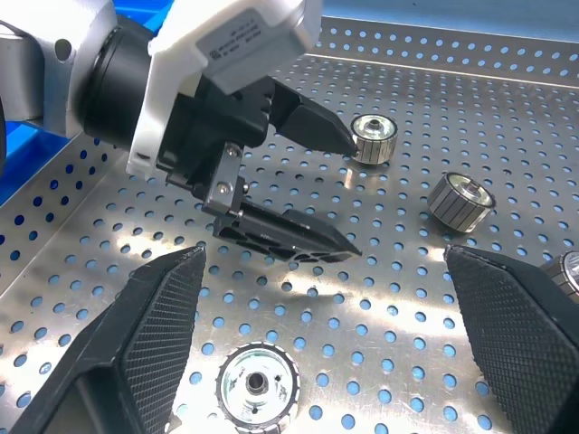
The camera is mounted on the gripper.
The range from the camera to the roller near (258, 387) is 157 millimetres.
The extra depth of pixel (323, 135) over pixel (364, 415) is 72 millimetres.
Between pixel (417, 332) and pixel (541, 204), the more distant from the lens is pixel (541, 204).
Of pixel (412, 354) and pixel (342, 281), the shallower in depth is pixel (412, 354).
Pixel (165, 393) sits 74 millimetres from the camera.
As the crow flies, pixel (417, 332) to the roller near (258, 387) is 96 millimetres.
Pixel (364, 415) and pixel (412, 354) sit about 42 millimetres from each other.
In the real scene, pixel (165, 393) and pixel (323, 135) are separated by 201 millimetres, point to point.
